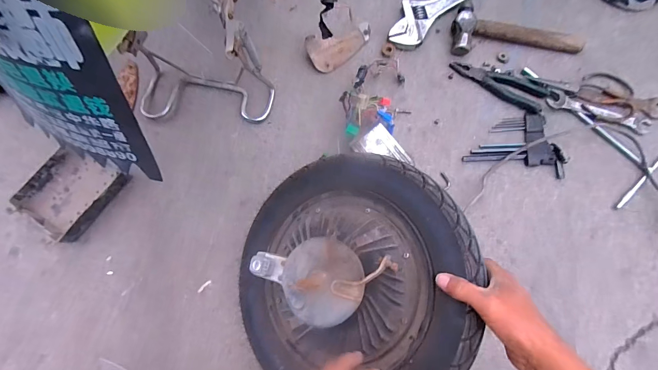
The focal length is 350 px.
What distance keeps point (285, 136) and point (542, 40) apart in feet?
1.747

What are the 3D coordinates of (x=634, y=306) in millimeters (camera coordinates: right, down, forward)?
(511, 202, 579)

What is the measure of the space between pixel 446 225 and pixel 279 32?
537 mm

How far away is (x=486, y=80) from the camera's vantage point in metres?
0.668

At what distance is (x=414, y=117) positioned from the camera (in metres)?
0.670

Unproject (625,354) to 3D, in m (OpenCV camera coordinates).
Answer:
(0.482, 0.276, 0.563)

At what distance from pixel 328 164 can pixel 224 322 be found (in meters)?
0.328

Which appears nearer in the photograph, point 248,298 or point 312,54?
point 248,298

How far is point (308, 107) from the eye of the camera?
68.6 cm

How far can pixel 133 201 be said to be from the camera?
0.647 metres

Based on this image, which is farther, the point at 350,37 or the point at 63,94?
the point at 350,37

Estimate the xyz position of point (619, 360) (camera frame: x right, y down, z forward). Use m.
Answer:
(0.471, 0.284, 0.561)

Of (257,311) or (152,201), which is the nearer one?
(257,311)

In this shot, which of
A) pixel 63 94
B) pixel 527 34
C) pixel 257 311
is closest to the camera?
pixel 63 94

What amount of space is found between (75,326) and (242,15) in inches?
26.40

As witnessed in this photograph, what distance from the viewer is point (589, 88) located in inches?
26.07

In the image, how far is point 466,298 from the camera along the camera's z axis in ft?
1.251

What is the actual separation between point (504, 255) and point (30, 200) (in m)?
0.844

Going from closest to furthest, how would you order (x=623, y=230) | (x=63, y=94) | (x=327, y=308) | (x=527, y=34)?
(x=63, y=94), (x=327, y=308), (x=623, y=230), (x=527, y=34)

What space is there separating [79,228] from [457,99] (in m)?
0.740

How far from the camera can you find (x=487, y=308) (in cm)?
36.5

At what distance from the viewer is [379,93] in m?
0.687

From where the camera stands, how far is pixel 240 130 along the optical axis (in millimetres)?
674
